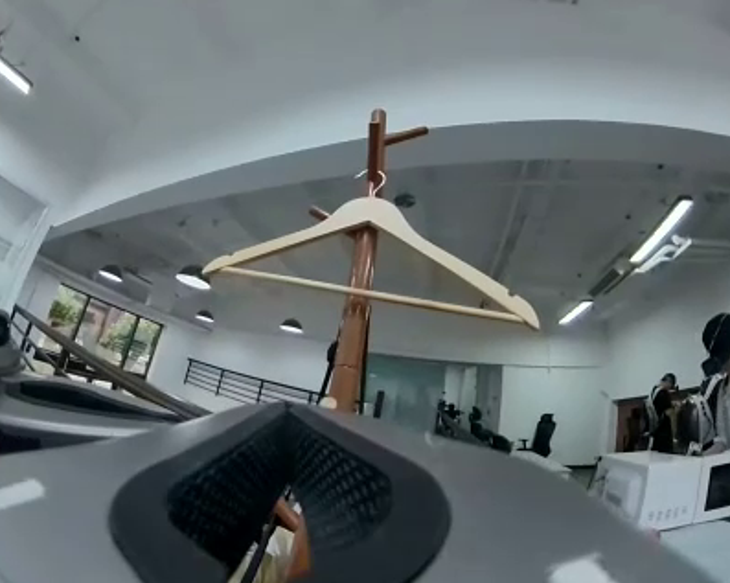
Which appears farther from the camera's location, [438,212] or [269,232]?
[269,232]

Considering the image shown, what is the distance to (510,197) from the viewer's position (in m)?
3.086

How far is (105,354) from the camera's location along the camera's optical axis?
15.872 feet

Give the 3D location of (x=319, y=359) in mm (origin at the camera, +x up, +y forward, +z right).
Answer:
(-1669, 6622, -1073)

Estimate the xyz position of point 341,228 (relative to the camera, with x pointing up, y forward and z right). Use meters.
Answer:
(0.087, 0.382, -0.032)

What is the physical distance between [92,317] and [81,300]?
494mm

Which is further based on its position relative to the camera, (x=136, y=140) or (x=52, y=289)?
(x=52, y=289)

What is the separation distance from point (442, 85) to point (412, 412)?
6.081 meters

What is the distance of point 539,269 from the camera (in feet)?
14.589

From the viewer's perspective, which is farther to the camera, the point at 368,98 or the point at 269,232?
the point at 269,232

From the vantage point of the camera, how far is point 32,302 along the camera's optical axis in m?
3.144

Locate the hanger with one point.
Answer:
(285, 240)

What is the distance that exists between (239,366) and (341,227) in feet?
24.329

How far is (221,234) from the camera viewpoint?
405.8 cm

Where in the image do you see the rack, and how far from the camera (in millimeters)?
(359, 339), 345 millimeters

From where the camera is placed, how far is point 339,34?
4.999ft

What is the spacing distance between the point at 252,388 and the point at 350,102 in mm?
6996

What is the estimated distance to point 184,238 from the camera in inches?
161.49

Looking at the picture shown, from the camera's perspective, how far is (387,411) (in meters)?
6.124
